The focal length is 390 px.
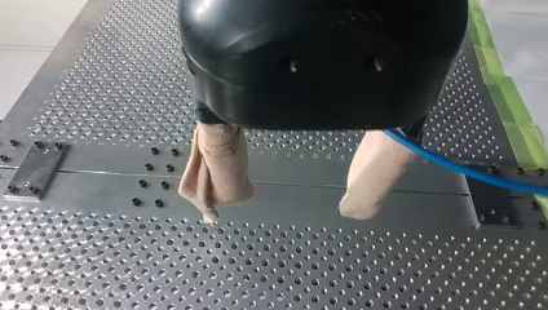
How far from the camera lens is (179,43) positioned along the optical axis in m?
0.752

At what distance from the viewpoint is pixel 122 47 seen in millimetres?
742

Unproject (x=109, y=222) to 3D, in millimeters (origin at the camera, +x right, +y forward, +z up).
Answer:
(-217, 505, -71)

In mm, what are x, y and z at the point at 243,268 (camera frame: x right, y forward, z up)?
(-42, 467, -120)

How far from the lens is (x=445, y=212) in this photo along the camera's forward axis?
1.700ft

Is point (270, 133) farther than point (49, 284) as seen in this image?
Yes

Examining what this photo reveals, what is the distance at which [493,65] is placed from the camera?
2.349 ft

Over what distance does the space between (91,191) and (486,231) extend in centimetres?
52.2

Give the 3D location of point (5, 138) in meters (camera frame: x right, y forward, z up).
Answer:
(-0.411, 0.592, 0.043)

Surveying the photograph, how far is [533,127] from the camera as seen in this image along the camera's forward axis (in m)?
0.618

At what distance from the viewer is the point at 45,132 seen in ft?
1.980

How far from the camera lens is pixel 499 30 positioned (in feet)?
2.599

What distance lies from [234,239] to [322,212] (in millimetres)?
120

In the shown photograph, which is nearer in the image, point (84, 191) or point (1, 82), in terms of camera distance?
point (84, 191)

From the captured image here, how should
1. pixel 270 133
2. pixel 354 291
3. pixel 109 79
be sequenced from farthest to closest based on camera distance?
pixel 109 79 > pixel 270 133 > pixel 354 291

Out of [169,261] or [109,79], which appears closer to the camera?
[169,261]

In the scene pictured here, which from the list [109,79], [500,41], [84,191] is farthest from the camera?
[500,41]

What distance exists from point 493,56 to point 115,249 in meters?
0.718

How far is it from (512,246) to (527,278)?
0.138 feet

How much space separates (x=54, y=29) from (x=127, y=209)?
1.591 meters

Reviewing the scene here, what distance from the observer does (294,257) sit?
0.475 metres

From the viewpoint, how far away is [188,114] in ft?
2.072

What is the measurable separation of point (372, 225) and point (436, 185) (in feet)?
0.381
